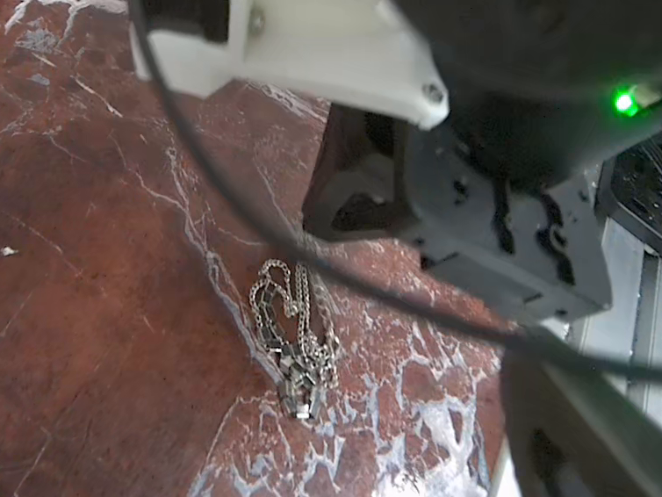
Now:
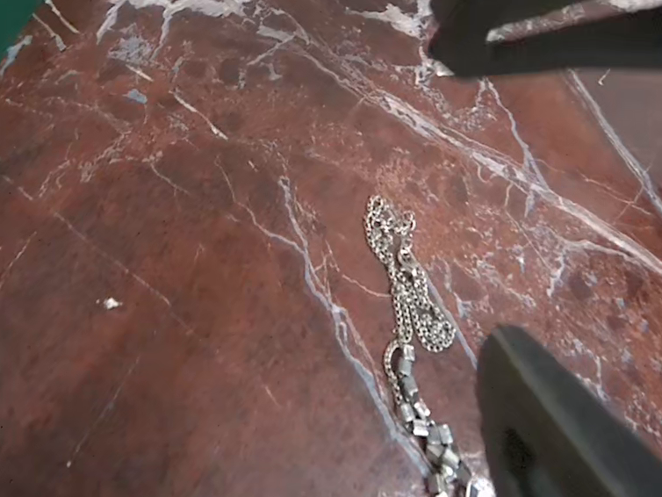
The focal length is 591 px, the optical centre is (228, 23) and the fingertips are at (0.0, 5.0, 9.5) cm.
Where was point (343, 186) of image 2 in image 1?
[223, 156]
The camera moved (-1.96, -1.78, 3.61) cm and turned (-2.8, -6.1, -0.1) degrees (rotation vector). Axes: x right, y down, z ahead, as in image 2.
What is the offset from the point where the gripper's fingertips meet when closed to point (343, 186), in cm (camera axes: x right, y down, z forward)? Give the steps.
Same point in image 1: (223, 156)
Lens distortion: small
Without the rotation = (223, 156) rotated by (2.8, 6.1, 0.1) degrees = (286, 127)
Parallax in y = 127 - 186 = -59 px
Pixels from centre = 127 - 23 = 104 px
Depth = (focal length * move down - pixels from centre * move ahead) / parallax = (591 * (-1.78) - 104 * 3.61) / (-59) = (-1051.98 - 375.44) / (-59) = -1427.42 / (-59) = 24.2 cm
Right of the camera ≈ 4.7 cm
Down from the camera ≈ 6.2 cm
Offset = (right, down, depth) - fingertips = (4.7, 6.2, 24.2) - (0.0, 5.0, 9.5) = (4.7, 1.2, 14.7) cm
If I closed now, would that point be between the fingertips? no
